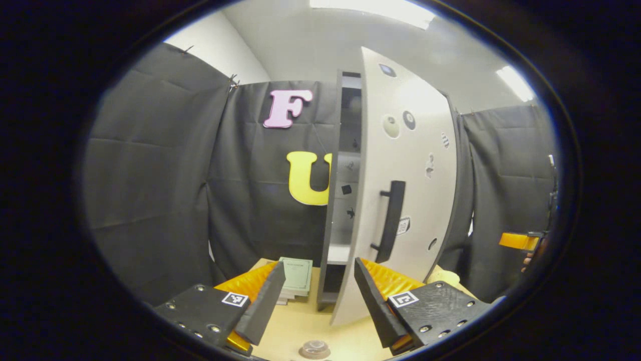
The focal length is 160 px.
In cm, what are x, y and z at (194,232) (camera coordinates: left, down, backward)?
(75.8, 34.5, -71.7)

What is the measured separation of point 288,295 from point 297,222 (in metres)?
0.473

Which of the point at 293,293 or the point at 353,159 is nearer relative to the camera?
the point at 293,293

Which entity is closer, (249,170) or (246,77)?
(249,170)

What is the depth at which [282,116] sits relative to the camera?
94.4 cm

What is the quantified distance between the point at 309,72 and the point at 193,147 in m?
2.437

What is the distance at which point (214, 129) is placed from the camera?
87.3cm

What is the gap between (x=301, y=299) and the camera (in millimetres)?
559

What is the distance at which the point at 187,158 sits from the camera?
69.3cm

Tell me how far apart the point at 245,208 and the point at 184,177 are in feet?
1.451

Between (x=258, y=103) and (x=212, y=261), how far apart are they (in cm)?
134.1

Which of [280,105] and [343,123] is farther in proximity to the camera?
[280,105]

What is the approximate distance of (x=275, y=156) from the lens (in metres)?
0.919

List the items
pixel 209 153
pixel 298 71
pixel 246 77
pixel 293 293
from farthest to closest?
pixel 298 71
pixel 246 77
pixel 209 153
pixel 293 293

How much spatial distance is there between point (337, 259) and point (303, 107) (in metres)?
0.992

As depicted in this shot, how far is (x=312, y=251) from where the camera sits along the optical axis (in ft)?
2.944

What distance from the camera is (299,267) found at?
2.257 feet

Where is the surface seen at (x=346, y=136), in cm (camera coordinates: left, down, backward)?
(-13.3, -24.7, -70.8)

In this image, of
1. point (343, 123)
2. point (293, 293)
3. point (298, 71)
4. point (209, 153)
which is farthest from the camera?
point (298, 71)

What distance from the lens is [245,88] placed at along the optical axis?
0.946 metres

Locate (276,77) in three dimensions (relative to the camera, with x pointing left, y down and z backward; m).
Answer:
(0.793, -2.257, -2.313)

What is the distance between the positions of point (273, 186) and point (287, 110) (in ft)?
1.887

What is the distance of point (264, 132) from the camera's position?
0.932 m
